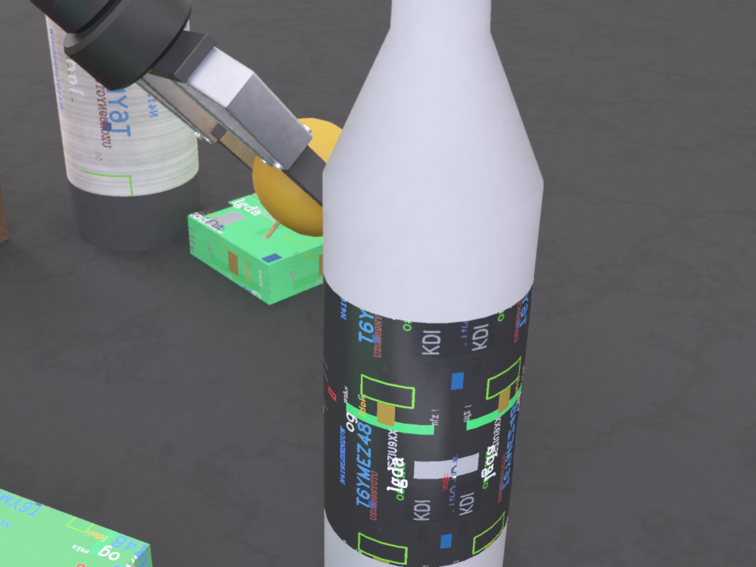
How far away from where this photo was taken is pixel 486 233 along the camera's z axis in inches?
13.28

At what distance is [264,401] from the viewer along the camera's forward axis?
56.2 cm

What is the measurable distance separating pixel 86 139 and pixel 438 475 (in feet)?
1.28

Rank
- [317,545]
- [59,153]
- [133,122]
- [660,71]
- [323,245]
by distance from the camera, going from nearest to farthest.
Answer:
[323,245]
[317,545]
[133,122]
[59,153]
[660,71]

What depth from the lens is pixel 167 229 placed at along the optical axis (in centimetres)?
70.9

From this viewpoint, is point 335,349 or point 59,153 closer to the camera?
point 335,349

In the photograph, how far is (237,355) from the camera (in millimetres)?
600

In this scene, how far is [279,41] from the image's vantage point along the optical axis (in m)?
1.12

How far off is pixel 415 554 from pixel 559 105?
64.5 centimetres

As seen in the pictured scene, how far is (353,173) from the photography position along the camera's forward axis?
13.47 inches

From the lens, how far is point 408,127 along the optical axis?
33.0cm

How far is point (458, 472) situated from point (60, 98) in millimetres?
414

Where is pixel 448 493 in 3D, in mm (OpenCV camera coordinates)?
(26, 77, 387)

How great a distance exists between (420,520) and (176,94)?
0.26 metres

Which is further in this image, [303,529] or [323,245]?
[303,529]

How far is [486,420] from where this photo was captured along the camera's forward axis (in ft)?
1.24

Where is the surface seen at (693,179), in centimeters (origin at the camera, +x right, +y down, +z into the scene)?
(24.7, -8.2, 82.9)

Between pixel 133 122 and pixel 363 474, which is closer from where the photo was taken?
pixel 363 474

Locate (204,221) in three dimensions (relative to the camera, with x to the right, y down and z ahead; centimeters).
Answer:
(-11.1, -4.0, 68.0)

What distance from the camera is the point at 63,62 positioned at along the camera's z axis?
0.65 meters

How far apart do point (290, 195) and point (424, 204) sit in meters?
0.20

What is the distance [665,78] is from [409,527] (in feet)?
2.49

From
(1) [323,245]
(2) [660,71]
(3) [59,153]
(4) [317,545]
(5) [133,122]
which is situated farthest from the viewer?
(2) [660,71]
